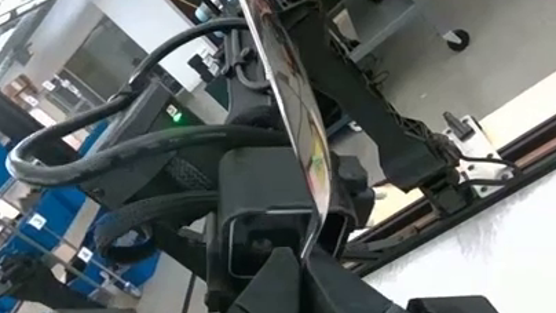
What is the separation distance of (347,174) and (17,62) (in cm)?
502.5

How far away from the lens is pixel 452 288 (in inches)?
22.79

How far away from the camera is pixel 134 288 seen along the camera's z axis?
373.0 centimetres

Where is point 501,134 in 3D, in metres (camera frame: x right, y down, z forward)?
(0.340, -0.032, 0.701)

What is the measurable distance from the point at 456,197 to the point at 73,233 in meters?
3.509

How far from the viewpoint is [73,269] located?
11.453ft

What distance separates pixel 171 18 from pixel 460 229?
5.091 meters

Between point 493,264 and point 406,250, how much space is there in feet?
0.443

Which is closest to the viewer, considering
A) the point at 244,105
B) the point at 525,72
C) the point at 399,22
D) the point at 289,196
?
the point at 289,196

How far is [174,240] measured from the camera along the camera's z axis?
66.9 cm

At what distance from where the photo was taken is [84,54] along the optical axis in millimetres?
4880

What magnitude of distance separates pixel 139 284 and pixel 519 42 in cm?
327.7

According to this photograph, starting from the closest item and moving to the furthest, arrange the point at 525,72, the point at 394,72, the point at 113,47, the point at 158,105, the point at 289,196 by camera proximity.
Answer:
the point at 289,196, the point at 158,105, the point at 525,72, the point at 394,72, the point at 113,47

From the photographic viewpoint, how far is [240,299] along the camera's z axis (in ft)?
0.246

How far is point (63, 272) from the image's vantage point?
135.87 inches

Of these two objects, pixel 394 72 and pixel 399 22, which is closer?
pixel 399 22

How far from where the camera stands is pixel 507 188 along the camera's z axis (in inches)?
24.23

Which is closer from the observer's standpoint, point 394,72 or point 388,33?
point 388,33

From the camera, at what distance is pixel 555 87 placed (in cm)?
69.3

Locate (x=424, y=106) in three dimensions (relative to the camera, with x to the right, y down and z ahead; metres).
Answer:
(0.819, -0.273, 2.579)

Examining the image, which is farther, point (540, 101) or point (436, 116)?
point (436, 116)

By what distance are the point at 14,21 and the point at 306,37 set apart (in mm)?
4831

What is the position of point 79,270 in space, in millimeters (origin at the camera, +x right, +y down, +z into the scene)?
(-1654, 948, 3537)
